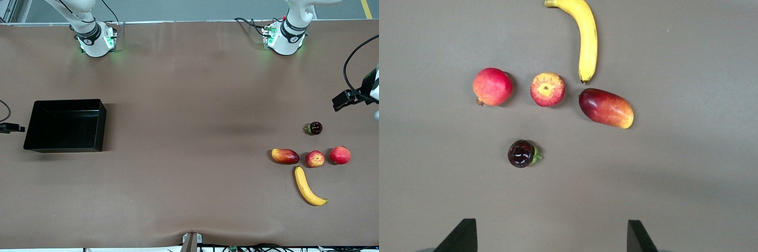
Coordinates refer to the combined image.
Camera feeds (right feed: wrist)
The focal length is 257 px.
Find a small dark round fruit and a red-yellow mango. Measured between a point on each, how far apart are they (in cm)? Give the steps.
Small dark round fruit: pixel (523, 154), depth ≈ 55.4 cm
Red-yellow mango: pixel (605, 107), depth ≈ 51.6 cm
Offset across the image ≈ 19.7 cm
Depth offset = 55.4 − 51.6 = 3.8 cm
Distance = √(offset across the image² + depth offset²) = √(19.7² + 3.8²) = 20.1 cm
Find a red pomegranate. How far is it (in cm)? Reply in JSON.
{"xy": [492, 85], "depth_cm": 51.6}
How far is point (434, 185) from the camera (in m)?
0.632
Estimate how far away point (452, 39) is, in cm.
57.0
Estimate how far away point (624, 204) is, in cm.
60.1
